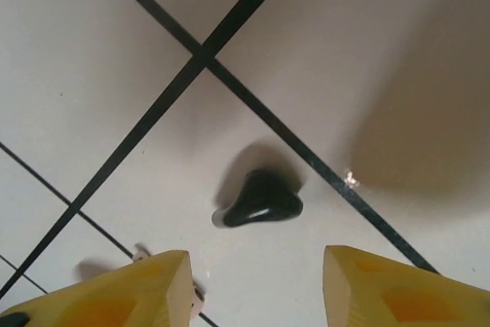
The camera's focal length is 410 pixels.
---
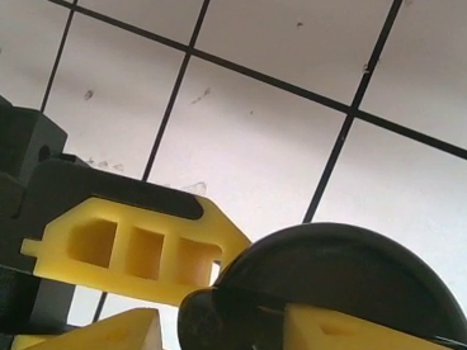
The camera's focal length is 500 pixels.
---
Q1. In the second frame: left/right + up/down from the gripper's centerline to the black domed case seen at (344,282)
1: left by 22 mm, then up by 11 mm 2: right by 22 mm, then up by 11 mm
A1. 2

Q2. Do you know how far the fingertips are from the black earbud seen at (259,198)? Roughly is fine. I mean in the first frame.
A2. 18 mm

